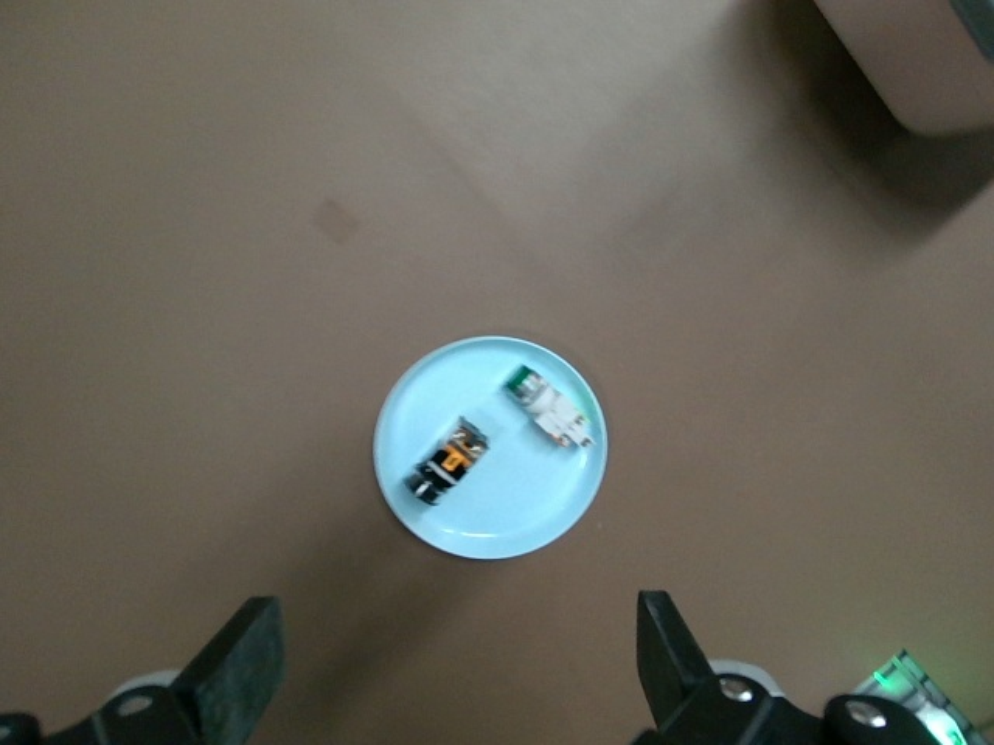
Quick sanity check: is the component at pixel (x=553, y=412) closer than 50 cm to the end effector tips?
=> Yes.
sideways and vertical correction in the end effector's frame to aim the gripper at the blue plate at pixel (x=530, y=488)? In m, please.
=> 0.033 m to the right; 0.058 m down.
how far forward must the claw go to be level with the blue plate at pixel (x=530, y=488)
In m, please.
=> 0.335 m.
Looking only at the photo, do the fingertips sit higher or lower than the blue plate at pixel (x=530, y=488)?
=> Lower.
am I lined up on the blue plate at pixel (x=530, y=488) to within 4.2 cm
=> No.
